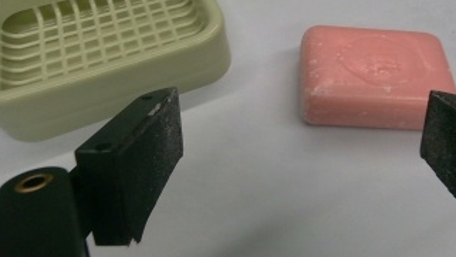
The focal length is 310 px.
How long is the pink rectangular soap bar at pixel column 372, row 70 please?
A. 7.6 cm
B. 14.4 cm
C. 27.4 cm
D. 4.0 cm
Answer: A. 7.6 cm
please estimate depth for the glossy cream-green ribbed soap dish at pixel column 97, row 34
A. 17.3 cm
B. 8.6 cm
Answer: A. 17.3 cm
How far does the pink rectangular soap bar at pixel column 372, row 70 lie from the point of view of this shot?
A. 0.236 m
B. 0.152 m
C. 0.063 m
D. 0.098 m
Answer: B. 0.152 m
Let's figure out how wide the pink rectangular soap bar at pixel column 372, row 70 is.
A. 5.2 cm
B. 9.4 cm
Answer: A. 5.2 cm
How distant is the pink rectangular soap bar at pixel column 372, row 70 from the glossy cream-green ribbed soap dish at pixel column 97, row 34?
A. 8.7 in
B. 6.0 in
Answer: B. 6.0 in
